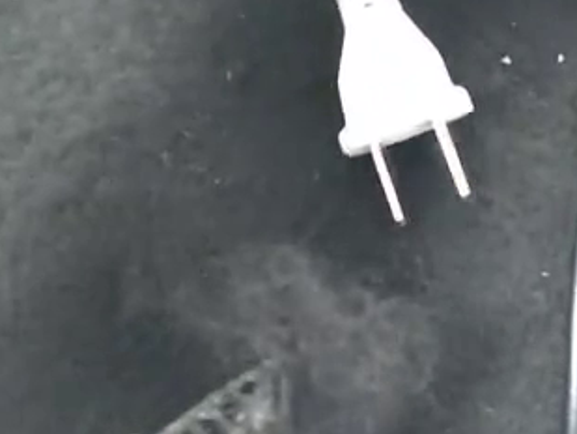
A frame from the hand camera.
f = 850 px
Of the two, the point at (x=101, y=152) and the point at (x=228, y=410), the one nearest the camera is the point at (x=228, y=410).
In this image, the depth of the point at (x=206, y=165) is roughly 164 millimetres.
distance from the point at (x=499, y=268) to the point at (x=228, y=410) is roughly 65 millimetres
The picture puts the point at (x=499, y=268) at a depth of 156 millimetres.
A string stretched from the point at (x=206, y=165) to the point at (x=338, y=150) would measure 25 millimetres.
The camera is separated from the point at (x=400, y=159) by 162 millimetres.
In this image, the depth of the point at (x=340, y=163) is roughly 163 millimetres.
